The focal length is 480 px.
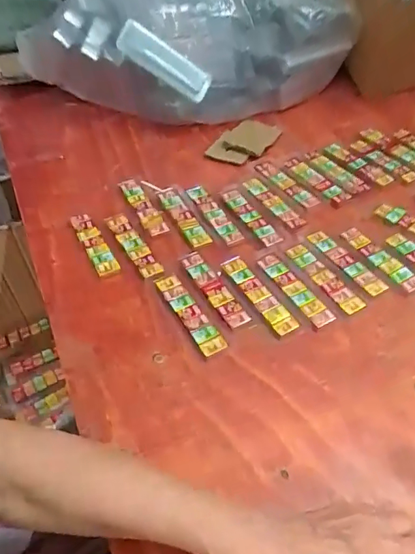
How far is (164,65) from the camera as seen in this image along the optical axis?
2.476 feet

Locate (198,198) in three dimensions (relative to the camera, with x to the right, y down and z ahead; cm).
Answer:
(-1.1, -10.3, 65.0)

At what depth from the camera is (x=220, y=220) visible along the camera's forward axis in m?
0.61

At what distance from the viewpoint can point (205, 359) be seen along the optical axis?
18.59 inches

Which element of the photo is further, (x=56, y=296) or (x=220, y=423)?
(x=56, y=296)

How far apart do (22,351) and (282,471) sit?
609 mm

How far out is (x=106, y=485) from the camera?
318 mm

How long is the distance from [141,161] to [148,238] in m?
0.26

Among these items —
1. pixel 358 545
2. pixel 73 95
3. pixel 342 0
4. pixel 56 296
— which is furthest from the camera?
pixel 73 95

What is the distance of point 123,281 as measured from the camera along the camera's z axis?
1.827 feet

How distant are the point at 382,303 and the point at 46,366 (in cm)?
55.9

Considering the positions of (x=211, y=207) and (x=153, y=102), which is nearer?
(x=211, y=207)

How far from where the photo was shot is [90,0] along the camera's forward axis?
0.79 m

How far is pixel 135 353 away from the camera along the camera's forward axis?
19.06 inches

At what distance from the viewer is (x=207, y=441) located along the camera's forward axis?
0.41 m

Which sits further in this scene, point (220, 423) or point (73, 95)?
point (73, 95)

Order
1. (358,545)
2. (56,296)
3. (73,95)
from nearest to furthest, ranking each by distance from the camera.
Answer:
(358,545), (56,296), (73,95)

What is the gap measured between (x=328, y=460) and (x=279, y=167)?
0.45 m

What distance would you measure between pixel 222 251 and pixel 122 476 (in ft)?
1.03

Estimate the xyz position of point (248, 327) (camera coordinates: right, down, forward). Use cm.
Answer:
(4.3, 5.4, 49.5)

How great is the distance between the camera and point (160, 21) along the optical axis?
738mm

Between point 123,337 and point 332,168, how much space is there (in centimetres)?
39.0

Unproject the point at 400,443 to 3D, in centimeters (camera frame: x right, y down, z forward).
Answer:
(16.9, 14.6, 39.6)
